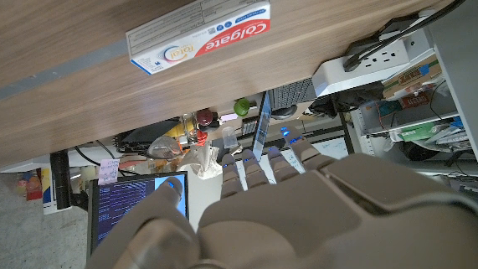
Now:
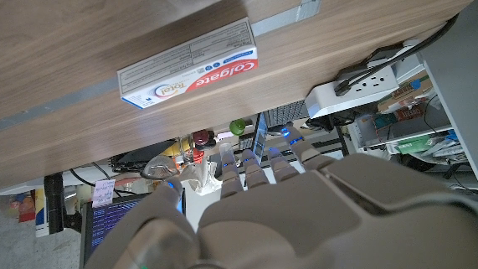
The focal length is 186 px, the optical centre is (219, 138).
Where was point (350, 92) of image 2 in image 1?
[359, 67]
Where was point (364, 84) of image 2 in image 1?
[374, 59]
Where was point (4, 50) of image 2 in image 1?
[13, 1]
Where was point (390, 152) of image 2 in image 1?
[393, 139]
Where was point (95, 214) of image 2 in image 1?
[100, 192]
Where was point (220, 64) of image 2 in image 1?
[232, 23]
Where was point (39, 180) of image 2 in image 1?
[45, 157]
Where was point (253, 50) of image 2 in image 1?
[266, 8]
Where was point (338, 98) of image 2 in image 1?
[347, 74]
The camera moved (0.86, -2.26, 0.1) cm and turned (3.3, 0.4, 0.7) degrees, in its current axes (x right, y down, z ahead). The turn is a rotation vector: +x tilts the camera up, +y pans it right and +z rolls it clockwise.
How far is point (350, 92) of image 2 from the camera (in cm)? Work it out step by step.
In image 1: (359, 67)
Lens distortion: small, but non-square pixels can throw off triangulation
Estimated depth ~ 34.7 cm
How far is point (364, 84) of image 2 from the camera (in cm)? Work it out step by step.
In image 1: (374, 59)
Lens distortion: small, but non-square pixels can throw off triangulation
Estimated depth ~ 35.0 cm
